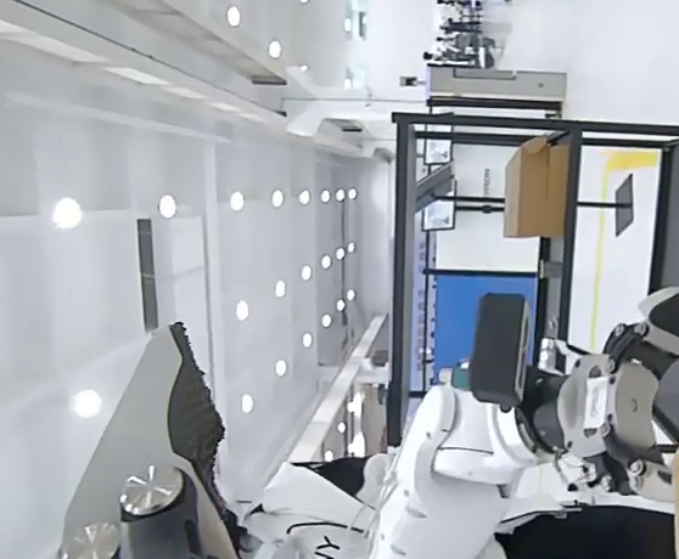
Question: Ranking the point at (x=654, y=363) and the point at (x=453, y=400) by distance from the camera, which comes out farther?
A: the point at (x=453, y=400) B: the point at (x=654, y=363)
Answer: A: the point at (x=453, y=400)

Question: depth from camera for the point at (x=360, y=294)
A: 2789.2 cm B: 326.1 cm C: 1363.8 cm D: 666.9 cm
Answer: D: 666.9 cm

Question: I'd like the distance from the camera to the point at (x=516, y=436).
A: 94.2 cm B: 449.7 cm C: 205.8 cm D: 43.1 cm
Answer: D: 43.1 cm

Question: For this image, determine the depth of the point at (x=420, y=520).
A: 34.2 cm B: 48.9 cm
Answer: B: 48.9 cm

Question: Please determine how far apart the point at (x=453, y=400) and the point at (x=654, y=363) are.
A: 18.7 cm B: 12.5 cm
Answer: A: 18.7 cm

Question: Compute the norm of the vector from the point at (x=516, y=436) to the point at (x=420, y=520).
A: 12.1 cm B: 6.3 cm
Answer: A: 12.1 cm

